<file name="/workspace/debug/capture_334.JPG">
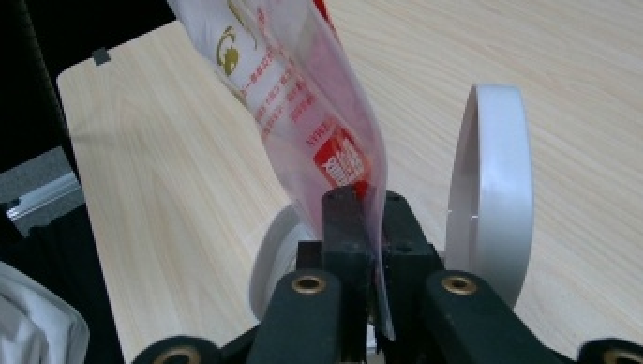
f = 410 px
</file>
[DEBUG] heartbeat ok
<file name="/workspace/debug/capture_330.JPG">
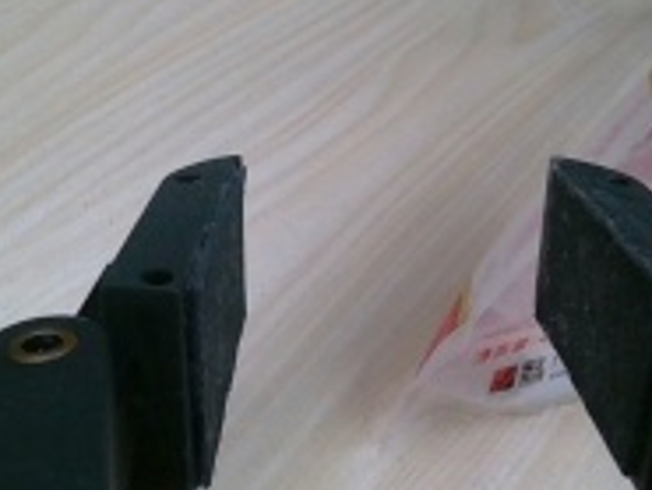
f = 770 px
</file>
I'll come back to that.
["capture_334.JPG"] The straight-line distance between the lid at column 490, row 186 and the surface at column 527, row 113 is 305 millimeters.
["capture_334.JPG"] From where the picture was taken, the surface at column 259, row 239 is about 320 millimeters away.
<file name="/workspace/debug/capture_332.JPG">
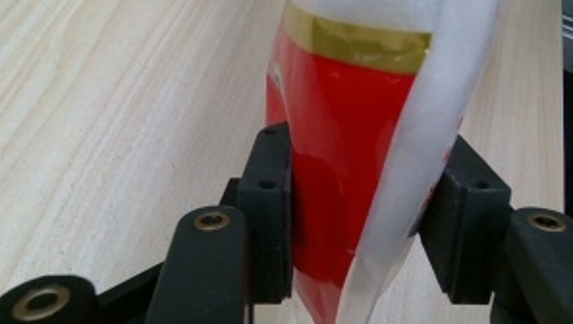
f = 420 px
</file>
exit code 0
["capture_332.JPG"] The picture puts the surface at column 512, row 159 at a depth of 210 millimeters.
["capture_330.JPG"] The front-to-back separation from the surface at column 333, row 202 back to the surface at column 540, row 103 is 59 millimeters.
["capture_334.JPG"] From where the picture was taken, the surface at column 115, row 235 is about 352 millimeters away.
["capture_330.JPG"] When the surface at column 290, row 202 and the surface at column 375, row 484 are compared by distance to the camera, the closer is the surface at column 375, row 484.
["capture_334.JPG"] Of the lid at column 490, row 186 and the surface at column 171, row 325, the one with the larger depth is the surface at column 171, row 325.
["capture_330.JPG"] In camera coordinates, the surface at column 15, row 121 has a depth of 255 millimeters.
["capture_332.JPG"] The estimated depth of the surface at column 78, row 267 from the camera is 172 millimeters.
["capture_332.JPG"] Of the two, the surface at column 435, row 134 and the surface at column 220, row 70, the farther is the surface at column 220, row 70.
